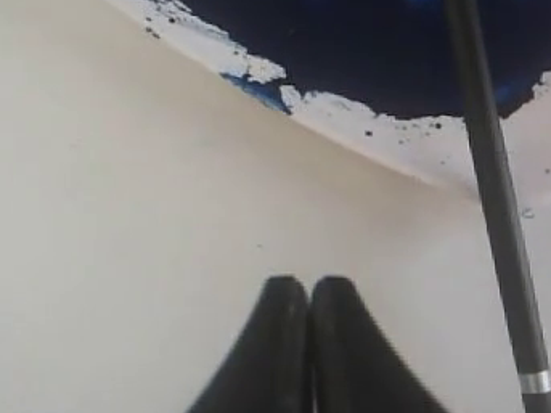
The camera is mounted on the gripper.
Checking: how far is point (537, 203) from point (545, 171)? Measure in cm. 1.4
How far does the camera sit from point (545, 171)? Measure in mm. 266
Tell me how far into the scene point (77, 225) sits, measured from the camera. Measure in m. 0.296
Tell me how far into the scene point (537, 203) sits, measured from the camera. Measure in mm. 259
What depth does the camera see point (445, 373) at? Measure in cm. 28.7
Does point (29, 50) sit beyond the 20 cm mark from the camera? Yes.
